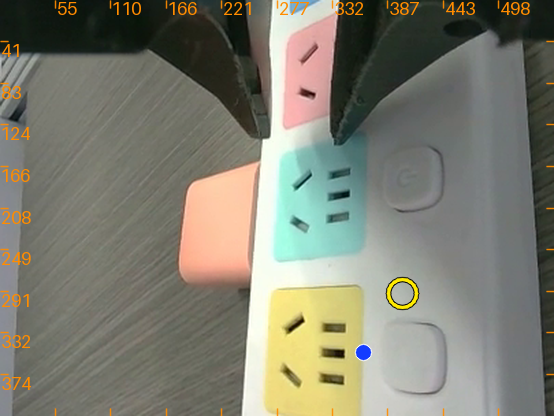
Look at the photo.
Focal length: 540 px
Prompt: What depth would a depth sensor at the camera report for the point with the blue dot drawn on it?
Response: 12.9 centimetres

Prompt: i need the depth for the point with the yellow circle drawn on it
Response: 12.4 centimetres

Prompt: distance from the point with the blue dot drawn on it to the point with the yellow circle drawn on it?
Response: 1.8 centimetres

